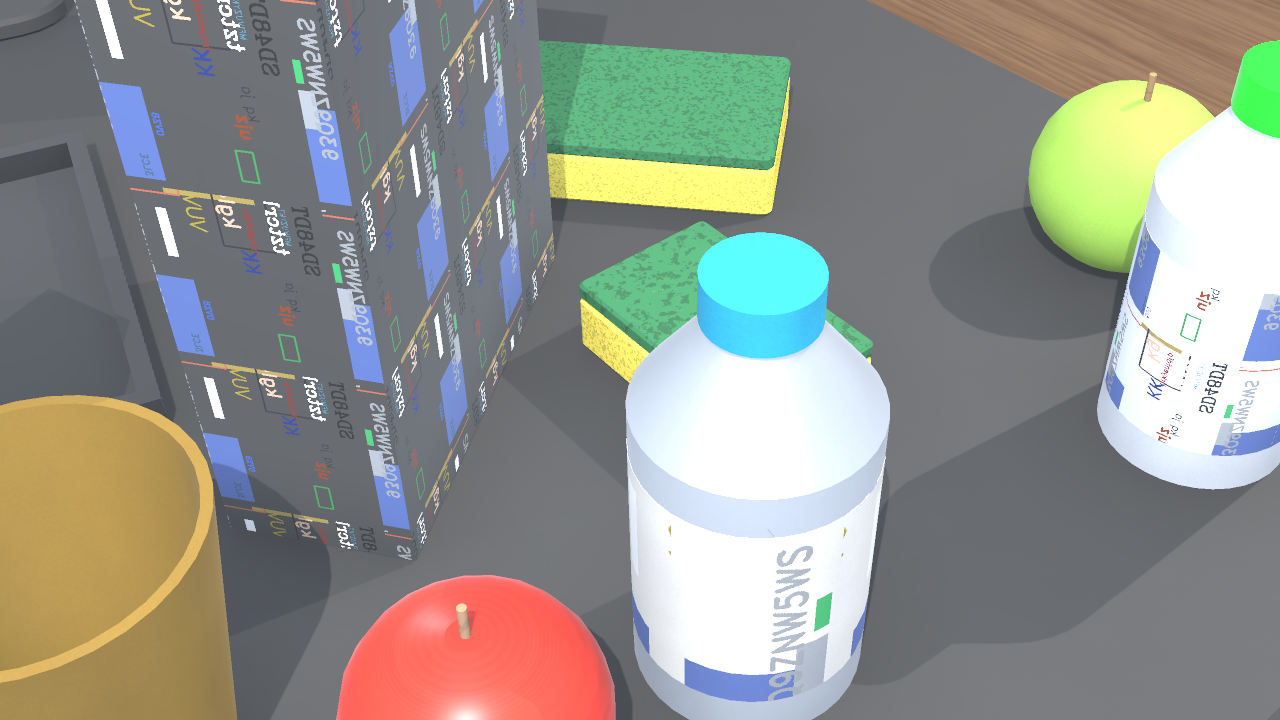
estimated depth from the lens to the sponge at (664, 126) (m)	0.589
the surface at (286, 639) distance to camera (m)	0.446
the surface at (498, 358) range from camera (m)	0.521
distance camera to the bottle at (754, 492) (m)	0.356
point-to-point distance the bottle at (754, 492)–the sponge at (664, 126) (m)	0.262
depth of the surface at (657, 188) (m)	0.589
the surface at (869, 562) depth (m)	0.401
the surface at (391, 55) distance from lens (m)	0.387
